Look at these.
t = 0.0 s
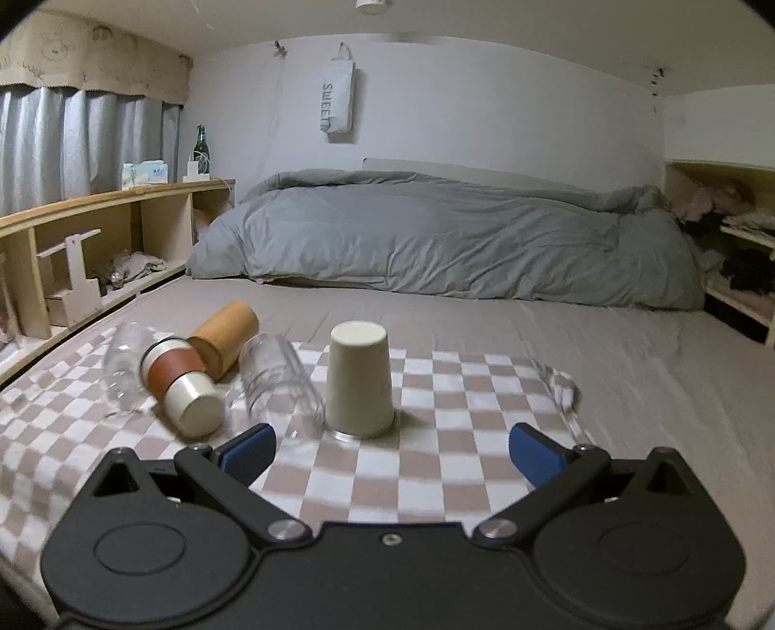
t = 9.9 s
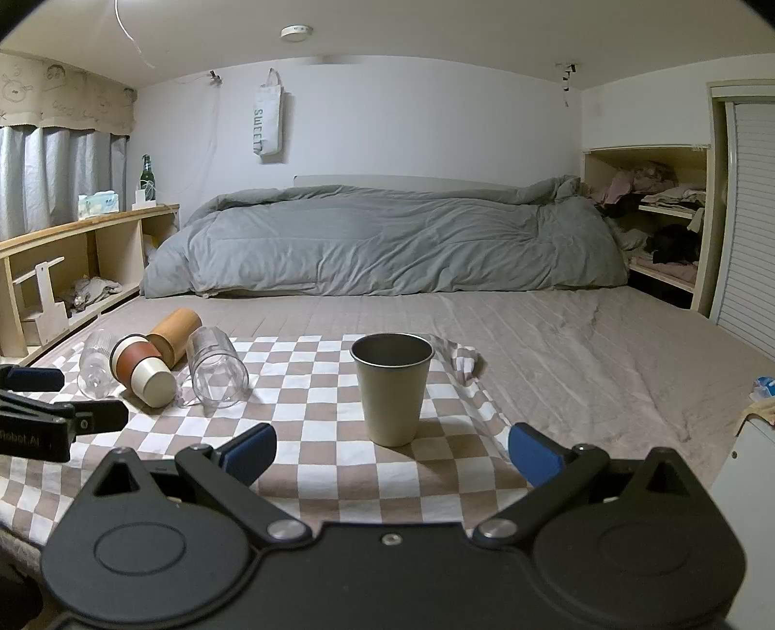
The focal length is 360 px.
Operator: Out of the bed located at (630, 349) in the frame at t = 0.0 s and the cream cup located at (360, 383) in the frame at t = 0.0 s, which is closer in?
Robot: cream cup
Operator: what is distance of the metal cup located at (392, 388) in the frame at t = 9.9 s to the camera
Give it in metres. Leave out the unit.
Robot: 0.333
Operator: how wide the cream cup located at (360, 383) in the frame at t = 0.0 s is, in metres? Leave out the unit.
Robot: 0.064
